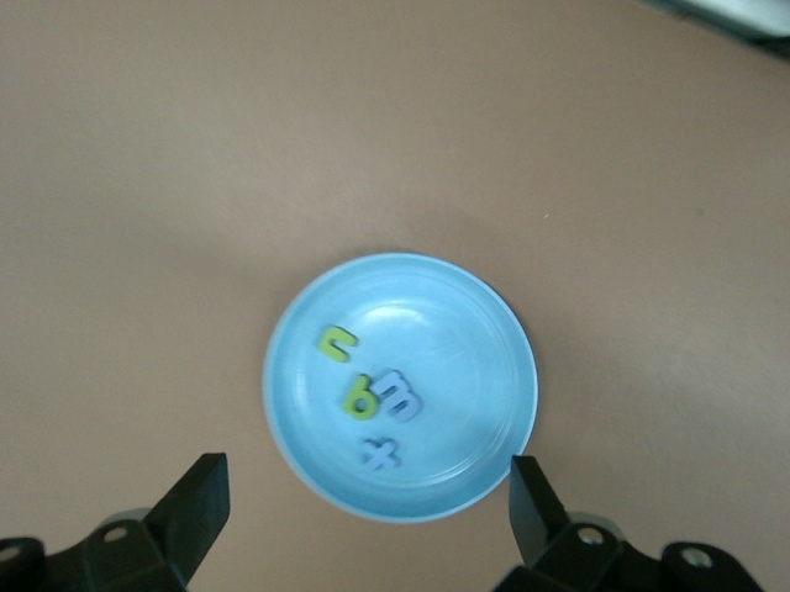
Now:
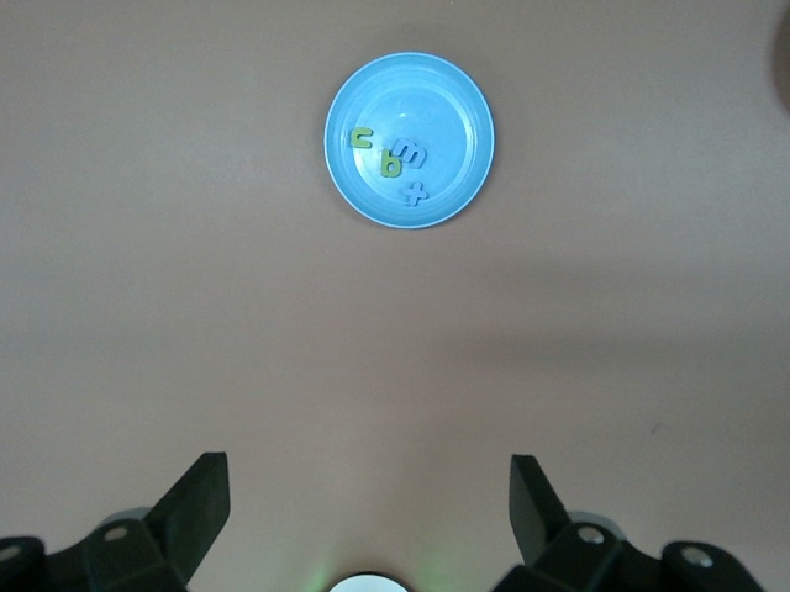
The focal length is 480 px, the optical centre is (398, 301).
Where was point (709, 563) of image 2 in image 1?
on the gripper
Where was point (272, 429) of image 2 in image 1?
out of view
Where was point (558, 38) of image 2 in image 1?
[679, 332]
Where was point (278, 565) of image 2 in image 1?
out of view
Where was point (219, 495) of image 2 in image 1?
on the gripper
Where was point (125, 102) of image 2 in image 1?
[36, 146]
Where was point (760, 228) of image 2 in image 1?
out of view
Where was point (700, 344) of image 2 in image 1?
out of view
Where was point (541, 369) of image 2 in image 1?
out of view
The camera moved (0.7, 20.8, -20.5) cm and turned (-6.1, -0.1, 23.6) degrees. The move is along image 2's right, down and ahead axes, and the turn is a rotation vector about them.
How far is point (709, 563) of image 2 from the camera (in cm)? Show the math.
Same point in image 1: it moves with the camera, so can't triangulate
Depth ≈ 9.3 cm
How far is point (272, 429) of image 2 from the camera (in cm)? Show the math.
Same point in image 1: out of view, so can't triangulate
Depth ≈ 66.4 cm
